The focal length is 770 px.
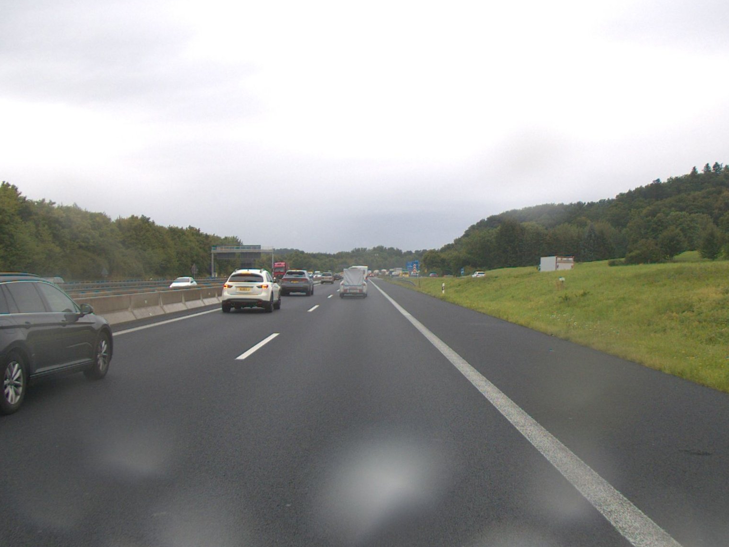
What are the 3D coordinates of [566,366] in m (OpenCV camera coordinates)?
(3.37, 1.47, 12.77)

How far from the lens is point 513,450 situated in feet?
22.2

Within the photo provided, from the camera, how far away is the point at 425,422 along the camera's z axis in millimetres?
8030

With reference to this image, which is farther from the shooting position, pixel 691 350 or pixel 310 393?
pixel 691 350

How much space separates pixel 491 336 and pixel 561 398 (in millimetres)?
9373

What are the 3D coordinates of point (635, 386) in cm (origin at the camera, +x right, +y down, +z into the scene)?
(373, 148, 1054)

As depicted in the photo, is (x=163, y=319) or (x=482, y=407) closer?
(x=482, y=407)

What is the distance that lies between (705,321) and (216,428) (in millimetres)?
15960

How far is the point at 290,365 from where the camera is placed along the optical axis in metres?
12.8

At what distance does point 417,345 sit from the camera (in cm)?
1636

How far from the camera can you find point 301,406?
29.3ft

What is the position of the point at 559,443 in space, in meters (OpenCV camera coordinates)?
(1.78, 1.48, 7.01)

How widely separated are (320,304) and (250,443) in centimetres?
3076

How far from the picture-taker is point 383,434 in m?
7.45

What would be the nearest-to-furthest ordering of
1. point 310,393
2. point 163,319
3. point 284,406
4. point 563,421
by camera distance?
point 563,421 < point 284,406 < point 310,393 < point 163,319

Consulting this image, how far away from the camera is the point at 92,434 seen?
23.8ft

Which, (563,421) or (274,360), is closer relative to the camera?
(563,421)

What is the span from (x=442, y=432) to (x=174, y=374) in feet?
18.3

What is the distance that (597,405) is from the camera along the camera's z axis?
9.05 meters

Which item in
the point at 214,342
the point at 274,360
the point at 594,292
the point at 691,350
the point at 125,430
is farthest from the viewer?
the point at 594,292

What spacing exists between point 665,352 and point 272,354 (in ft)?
24.3

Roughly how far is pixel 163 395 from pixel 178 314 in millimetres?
18711

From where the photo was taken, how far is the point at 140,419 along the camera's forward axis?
8.02 meters
